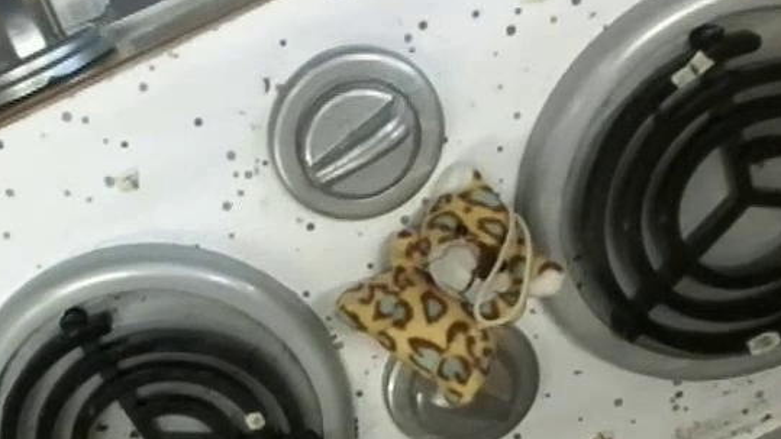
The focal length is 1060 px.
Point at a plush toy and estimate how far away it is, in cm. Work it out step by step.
Pixel: (465, 274)
Endpoints: (398, 357), (523, 221)
Apparent size = √((523 − 398)² + (357 − 221)²) = 185 px
Physical size ≈ 5.8 cm
Distance = focal length × physical size / apparent size = 1060 × 5.8 / 185 = 33.2 cm
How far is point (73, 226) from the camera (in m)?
0.339
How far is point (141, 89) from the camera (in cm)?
32.0
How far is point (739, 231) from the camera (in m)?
0.338
